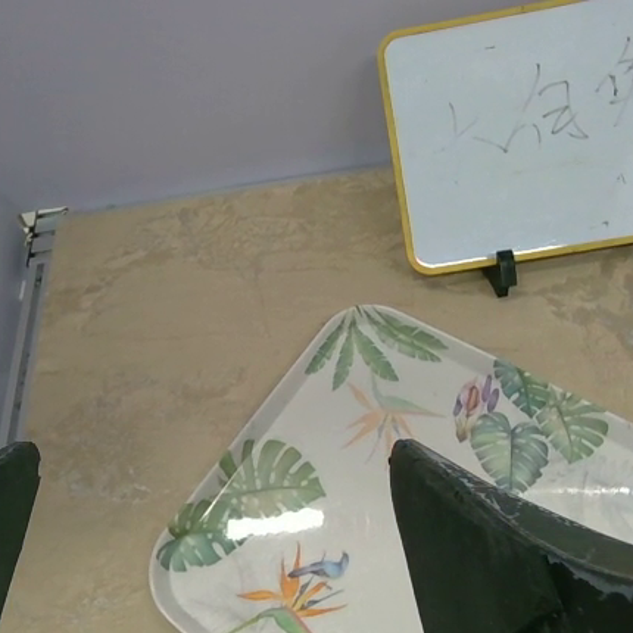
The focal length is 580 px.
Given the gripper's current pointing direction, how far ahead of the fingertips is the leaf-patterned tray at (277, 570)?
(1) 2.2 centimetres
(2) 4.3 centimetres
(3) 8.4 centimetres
3
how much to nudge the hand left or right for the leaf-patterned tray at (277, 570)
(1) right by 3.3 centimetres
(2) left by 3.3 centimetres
1
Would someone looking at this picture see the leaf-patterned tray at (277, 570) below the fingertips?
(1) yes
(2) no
1
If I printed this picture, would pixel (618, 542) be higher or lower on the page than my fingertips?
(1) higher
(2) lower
2
